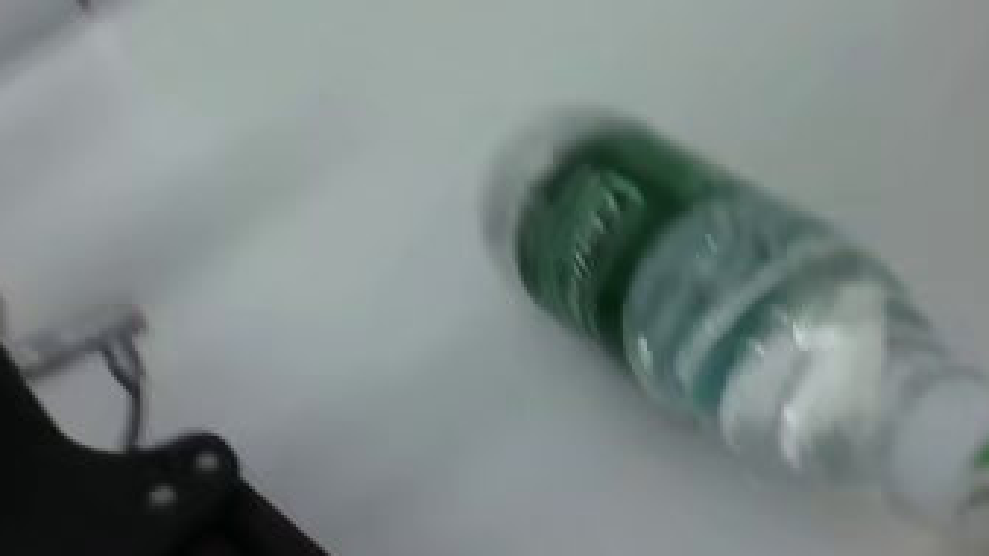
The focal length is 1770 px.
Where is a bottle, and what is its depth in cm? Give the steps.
Location: (750, 317)
Edges: (711, 428), (838, 231)
Size in pixels = √((838 − 711)² + (428 − 231)²) = 234 px
True size ≈ 5.4 cm
Depth = focal length × true size ÷ size in pixels = 1770 × 5.4 ÷ 234 = 40.8 cm
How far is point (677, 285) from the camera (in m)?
0.420
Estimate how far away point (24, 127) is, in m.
0.773
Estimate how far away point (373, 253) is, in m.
0.580
